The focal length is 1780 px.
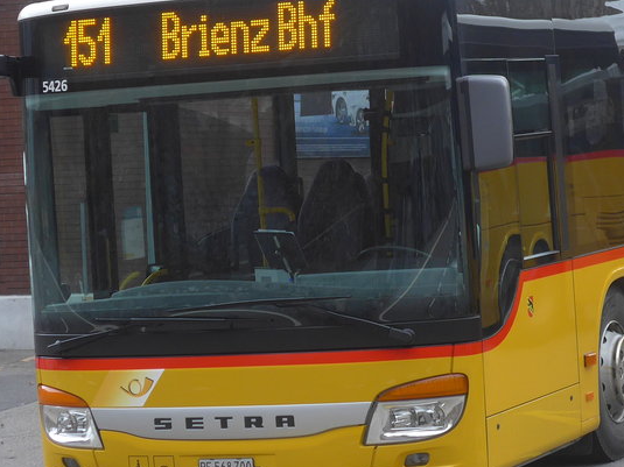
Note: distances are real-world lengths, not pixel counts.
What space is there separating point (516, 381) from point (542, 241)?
2.55 feet

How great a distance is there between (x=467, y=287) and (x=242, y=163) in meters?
1.21

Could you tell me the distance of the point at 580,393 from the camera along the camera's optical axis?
9367mm

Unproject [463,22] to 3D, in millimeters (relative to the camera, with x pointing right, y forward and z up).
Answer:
(715, 8341, 996)

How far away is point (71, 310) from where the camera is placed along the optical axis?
28.8ft

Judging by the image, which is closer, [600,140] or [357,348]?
[357,348]

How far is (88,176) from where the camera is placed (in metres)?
8.74

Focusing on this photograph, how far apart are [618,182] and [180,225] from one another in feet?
9.21

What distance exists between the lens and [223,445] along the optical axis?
8.53 meters

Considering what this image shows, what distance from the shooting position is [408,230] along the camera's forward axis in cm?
819

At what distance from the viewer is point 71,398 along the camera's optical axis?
8871 mm

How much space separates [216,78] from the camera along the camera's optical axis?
28.0 ft

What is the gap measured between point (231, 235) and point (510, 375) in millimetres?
1487

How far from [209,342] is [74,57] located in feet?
5.27

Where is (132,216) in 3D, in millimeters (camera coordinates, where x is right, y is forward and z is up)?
(-860, 8590, 85)

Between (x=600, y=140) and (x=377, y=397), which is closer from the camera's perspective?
(x=377, y=397)

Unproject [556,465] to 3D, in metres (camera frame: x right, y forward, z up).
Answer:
(1.39, 10.14, -1.32)

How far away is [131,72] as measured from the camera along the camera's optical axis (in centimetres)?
872

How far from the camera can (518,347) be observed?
8580mm

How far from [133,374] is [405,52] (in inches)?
79.9
